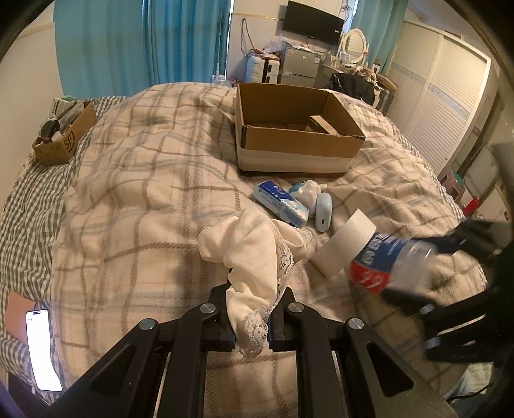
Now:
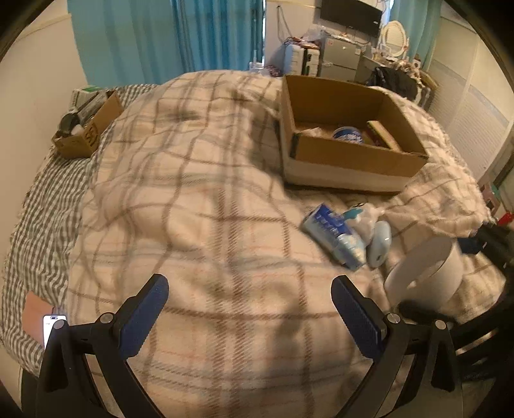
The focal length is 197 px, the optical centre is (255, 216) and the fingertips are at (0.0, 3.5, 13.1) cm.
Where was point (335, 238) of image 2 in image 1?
[278, 201]
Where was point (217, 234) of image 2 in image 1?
[184, 199]
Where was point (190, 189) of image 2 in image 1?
[162, 171]
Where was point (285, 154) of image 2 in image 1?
[238, 146]
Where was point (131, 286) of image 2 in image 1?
[117, 237]
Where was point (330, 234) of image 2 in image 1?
[274, 199]
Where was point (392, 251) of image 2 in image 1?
[336, 217]
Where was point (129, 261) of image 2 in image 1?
[114, 224]
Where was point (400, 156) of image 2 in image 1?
[336, 138]
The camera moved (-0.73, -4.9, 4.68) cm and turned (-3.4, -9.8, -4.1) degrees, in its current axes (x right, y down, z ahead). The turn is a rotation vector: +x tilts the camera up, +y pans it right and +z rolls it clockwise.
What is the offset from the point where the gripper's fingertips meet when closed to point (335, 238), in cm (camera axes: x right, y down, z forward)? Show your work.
In image 1: (278, 201)
Lens distortion: small
Without the rotation = (278, 201) rotated by (3.4, 9.8, 4.1) degrees = (315, 191)
Disparity in y = 191 - 238 = -47 px
Pixels from centre = 191 - 216 = -25 px
Depth = (focal length · move down - pixels from centre · move ahead) / disparity = (197 · (-4.9) - (-25) · 4.68) / (-47) = (-965.3 - (-117)) / (-47) = -848.3 / (-47) = 18.0 cm
Right of the camera ≈ 7.7 cm
Down from the camera ≈ 2.1 cm
Offset = (right, down, depth) - fingertips = (7.7, 2.1, 18.0) - (0.0, 3.5, 13.1) = (7.7, -1.4, 4.9) cm
If I closed now, would that point be between the fingertips? no
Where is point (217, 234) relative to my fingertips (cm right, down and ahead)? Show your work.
In image 1: (184, 199)
Lens distortion: small
Without the rotation = (184, 199) rotated by (3.4, 9.8, 4.1) degrees = (222, 184)
Disparity in y = 184 - 234 = -50 px
Pixels from centre = 184 - 216 = -32 px
Depth = (focal length · move down - pixels from centre · move ahead) / disparity = (197 · (-4.9) - (-32) · 4.68) / (-50) = (-965.3 - (-149.76)) / (-50) = -815.54 / (-50) = 16.3 cm
Right of the camera = (x - centre x) · depth / focal length = (217 - 255) · 16.3 / 197 = -3.1 cm
Down from the camera = (y - centre y) · depth / focal length = (234 - 216) · 16.3 / 197 = 1.5 cm
Offset = (right, down, depth) - fingertips = (-3.1, 1.5, 16.3) - (0.0, 3.5, 13.1) = (-3.1, -2.0, 3.2) cm
If I closed now, would that point be between the fingertips? no
